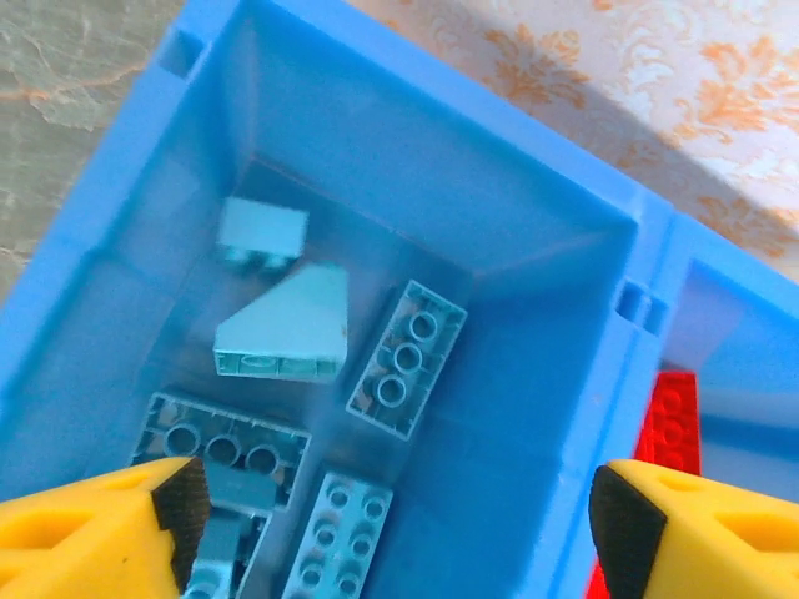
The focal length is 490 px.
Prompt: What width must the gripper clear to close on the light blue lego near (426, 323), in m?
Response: 0.031 meters.

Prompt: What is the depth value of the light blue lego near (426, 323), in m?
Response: 0.230 meters.

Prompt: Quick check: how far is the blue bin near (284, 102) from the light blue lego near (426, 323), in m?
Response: 0.114 meters.

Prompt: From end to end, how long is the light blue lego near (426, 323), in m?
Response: 0.065 meters.

